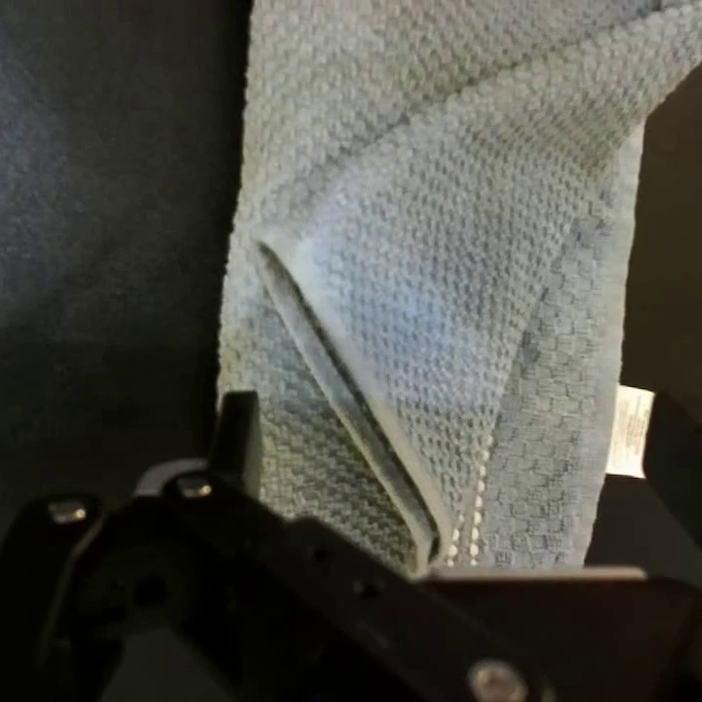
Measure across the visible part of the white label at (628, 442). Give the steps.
Actual span ≈ 3.5 cm
Endpoints: (625, 475), (635, 388)
Apparent span = √((635 − 625)² + (475 − 388)²) = 88 px
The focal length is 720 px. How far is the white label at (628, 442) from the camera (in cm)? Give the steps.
Distance = focal length × actual span ÷ apparent span = 720 × 3.5 ÷ 88 = 28.6 cm
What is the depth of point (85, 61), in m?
0.187
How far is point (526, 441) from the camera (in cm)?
25.6
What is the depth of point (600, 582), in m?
0.097
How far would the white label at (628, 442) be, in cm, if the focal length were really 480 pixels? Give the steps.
Distance = focal length × actual span ÷ apparent span = 480 × 3.5 ÷ 88 = 19.1 cm
